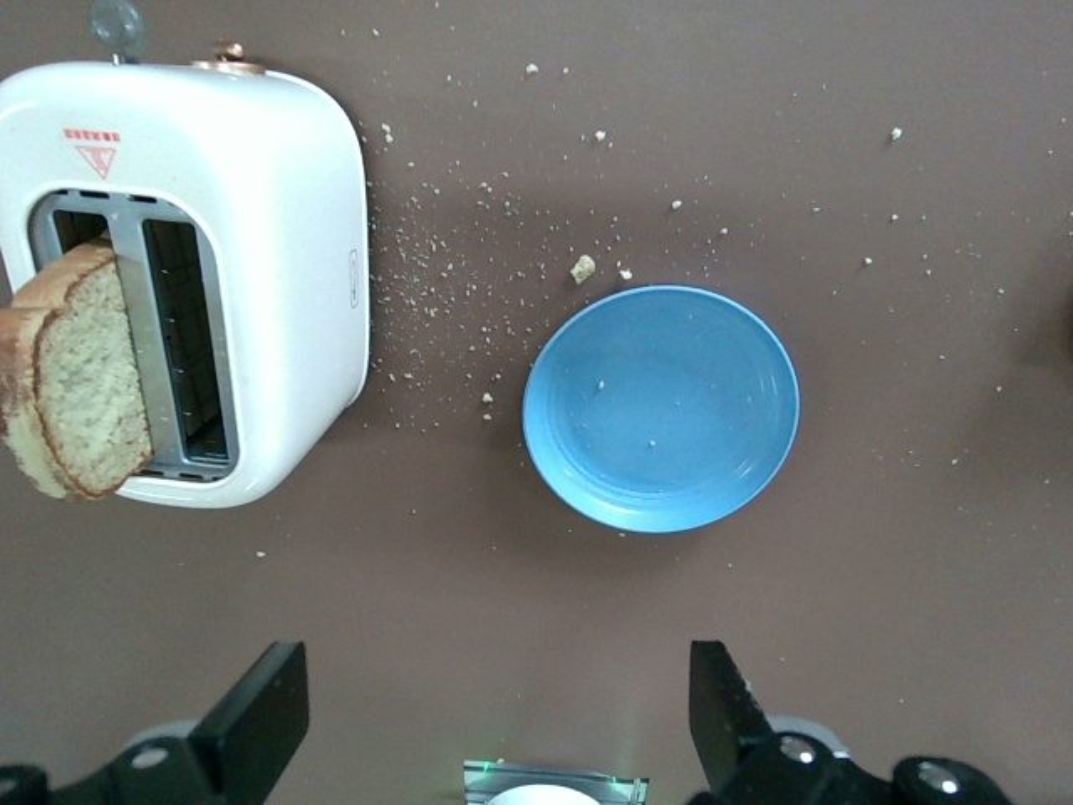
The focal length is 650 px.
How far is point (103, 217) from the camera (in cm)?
31.9
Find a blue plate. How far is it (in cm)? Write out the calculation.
Position in the image: (661, 408)
Edge pixels: (549, 484), (773, 334)
Apparent span = √((773 − 549)² + (484 − 334)²) = 270 px
True span ≈ 19.5 cm
Depth = focal length × true span / apparent span = 650 × 19.5 / 270 = 46.9 cm
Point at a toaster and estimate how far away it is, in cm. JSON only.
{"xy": [270, 218], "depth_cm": 30.2}
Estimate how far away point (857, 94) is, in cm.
39.3
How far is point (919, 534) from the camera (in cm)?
52.7
